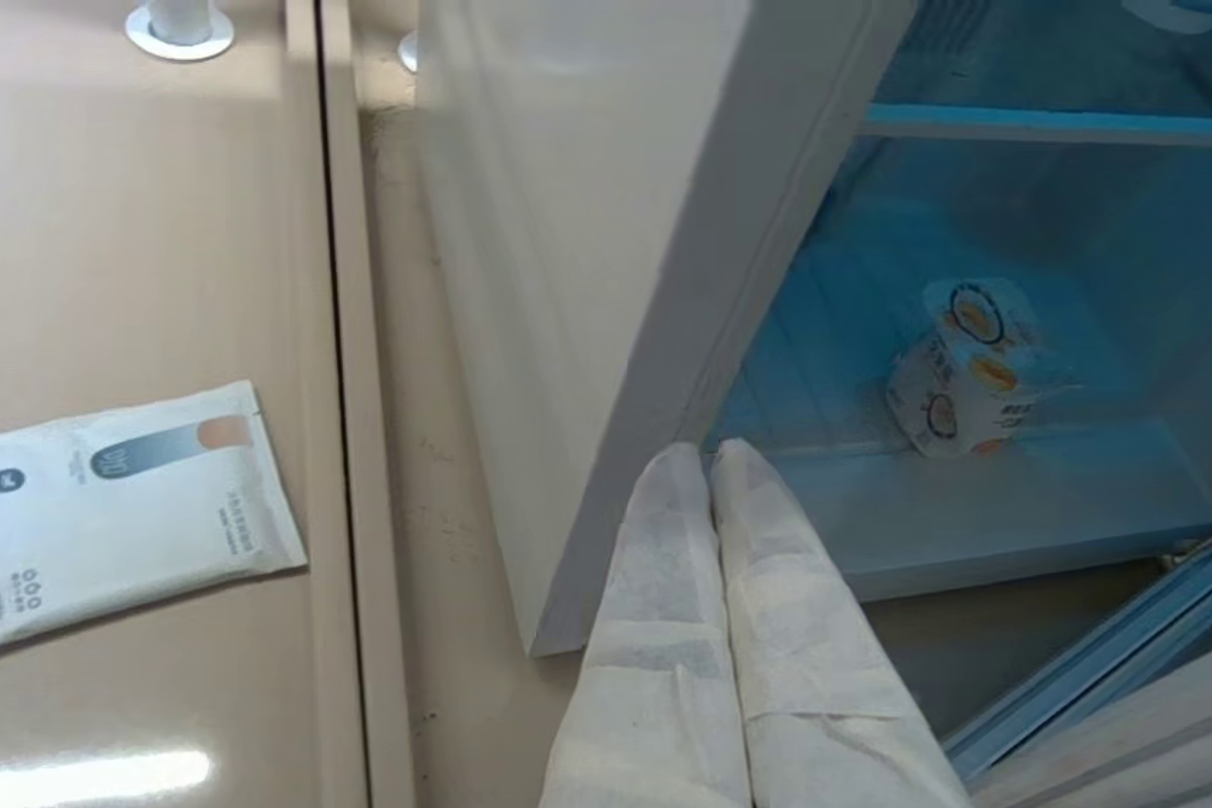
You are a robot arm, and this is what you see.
<question>With the gripper at the image centre, which of its sides is less likely to bump the cup, right or left?</question>
<answer>left</answer>
<question>To push the cup toward the white packet at (114,507), which side of the cup does my hand go on, left or right, from the camera's view?</question>
<answer>right</answer>
<question>Cropping away the upper part of the picture bit by bit, which of the cup or the white packet at (114,507) is the last to remain?</question>
<answer>the white packet</answer>
